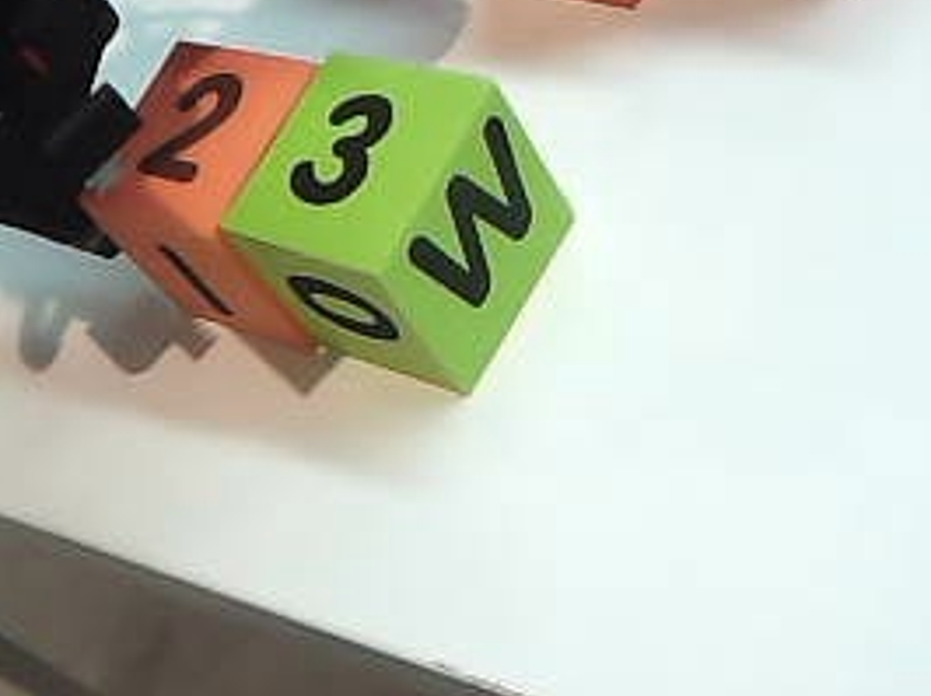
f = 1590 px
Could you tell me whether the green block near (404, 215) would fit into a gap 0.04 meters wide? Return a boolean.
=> false
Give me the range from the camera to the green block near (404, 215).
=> I'd estimate 0.331 meters.
